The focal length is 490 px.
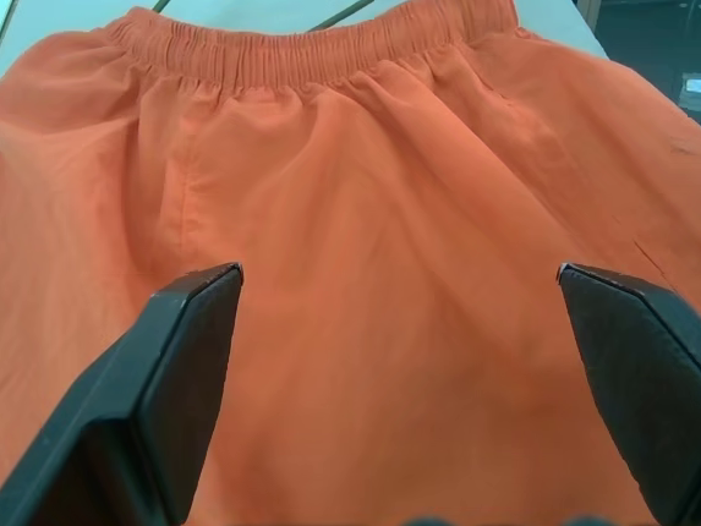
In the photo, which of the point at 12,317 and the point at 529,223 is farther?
the point at 12,317

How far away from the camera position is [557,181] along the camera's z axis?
0.17 metres

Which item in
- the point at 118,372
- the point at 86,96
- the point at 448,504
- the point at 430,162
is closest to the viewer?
the point at 118,372

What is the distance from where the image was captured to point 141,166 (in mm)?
229

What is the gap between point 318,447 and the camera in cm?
15.1

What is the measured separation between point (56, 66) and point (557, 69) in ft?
0.83

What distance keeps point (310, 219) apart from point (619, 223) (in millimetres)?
109

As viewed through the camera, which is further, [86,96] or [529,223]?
[86,96]

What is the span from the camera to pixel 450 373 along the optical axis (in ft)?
0.48

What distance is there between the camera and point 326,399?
156 mm

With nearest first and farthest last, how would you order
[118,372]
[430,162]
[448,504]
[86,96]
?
1. [118,372]
2. [448,504]
3. [430,162]
4. [86,96]

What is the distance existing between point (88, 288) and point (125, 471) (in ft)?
0.49

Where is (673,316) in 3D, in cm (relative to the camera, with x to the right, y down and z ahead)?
(4.9, 0.8, 7.2)

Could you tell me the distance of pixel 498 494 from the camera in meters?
0.13

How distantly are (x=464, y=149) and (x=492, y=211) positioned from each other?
0.03 metres

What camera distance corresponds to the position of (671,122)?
0.17m

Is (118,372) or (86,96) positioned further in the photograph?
(86,96)

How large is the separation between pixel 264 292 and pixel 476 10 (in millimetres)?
151

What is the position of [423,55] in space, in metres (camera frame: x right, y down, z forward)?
(0.032, -0.091, 0.208)

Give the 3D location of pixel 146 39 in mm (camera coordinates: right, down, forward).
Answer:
(-113, -124, 264)

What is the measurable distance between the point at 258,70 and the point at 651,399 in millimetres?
219

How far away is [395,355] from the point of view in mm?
156

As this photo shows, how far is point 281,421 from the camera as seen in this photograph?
15.7cm
